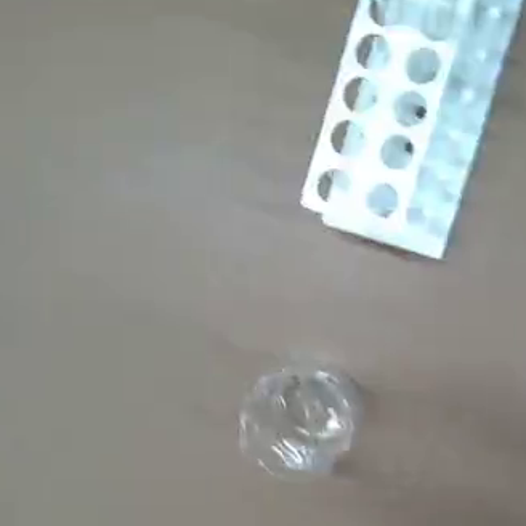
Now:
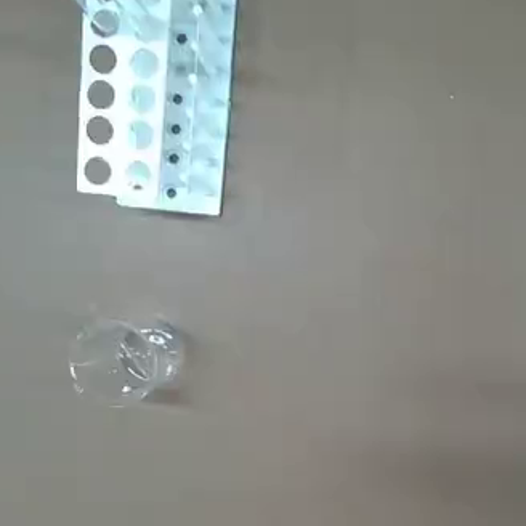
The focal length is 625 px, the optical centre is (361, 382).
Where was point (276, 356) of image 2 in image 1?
[470, 439]
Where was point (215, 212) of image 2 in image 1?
[437, 254]
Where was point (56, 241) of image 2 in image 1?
[239, 253]
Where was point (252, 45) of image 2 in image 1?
[525, 65]
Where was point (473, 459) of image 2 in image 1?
out of view
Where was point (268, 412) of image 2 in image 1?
[445, 503]
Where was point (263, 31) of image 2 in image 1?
out of view
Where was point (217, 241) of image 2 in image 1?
[430, 289]
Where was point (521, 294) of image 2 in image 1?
out of view
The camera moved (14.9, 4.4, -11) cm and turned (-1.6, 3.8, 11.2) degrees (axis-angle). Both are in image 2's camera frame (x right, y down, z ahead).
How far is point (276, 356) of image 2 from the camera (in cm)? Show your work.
Match in image 1: (470, 439)
Lens distortion: small
With the camera's turn undone = (470, 439) rotated by (1.6, -3.8, -11.2) degrees = (435, 403)
Shift in x = 435 − 276 = 159 px
Pixels from centre = 435 − 361 = 74 px
Depth = (focal length × move right − pixels from centre × move ahead) / shift = (625 × 14.9 − 74 × (-11)) / 159 = (9312.5 − (-814)) / 159 = 10126.5 / 159 = 63.7 cm
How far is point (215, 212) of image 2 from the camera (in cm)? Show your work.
Match in image 1: (437, 254)
Lens distortion: small
With the camera's turn undone = (437, 254) rotated by (1.6, -3.8, -11.2) degrees = (368, 228)
Shift in x = 368 − 215 = 153 px
Pixels from centre = 368 − 361 = 7 px
Depth = (focal length × move right − pixels from centre × move ahead) / shift = (625 × 14.9 − 7 × (-11)) / 153 = (9312.5 − (-77)) / 153 = 9389.5 / 153 = 61.4 cm
